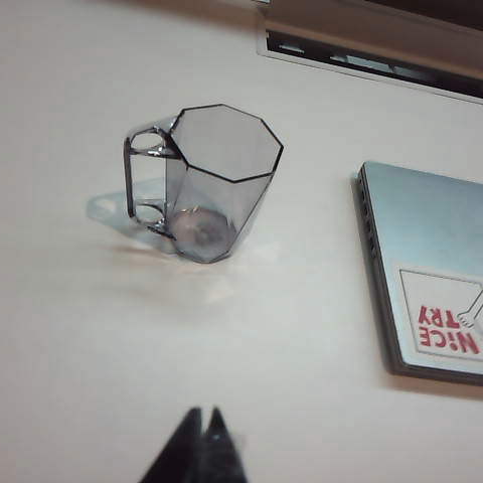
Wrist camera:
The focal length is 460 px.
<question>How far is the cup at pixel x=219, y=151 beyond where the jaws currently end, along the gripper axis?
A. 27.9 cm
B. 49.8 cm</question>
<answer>A</answer>
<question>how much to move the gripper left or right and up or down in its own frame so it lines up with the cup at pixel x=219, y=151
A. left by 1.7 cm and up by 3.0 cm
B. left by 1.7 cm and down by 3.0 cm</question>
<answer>B</answer>
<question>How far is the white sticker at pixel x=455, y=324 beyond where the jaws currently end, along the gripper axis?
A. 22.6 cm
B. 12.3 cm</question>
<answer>A</answer>
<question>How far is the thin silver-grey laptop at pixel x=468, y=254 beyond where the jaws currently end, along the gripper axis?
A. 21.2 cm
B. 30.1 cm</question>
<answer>B</answer>
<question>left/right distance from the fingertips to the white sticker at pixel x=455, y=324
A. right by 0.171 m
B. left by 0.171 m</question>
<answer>A</answer>
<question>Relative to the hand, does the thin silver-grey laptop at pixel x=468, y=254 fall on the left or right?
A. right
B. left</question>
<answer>A</answer>
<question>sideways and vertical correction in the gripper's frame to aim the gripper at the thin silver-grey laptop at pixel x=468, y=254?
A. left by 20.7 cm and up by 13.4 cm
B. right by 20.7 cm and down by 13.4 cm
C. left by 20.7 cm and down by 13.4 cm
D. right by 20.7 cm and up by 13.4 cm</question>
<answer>B</answer>
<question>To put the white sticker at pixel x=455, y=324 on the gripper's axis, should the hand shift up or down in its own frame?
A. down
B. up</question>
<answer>A</answer>
